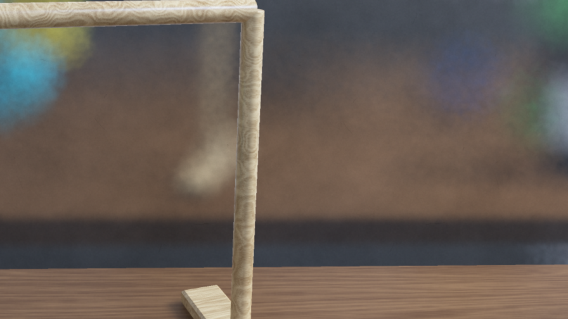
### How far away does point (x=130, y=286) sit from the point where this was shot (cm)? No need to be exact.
70 centimetres

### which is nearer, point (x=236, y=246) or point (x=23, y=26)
point (x=23, y=26)

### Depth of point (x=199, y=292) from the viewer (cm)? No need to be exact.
67 centimetres

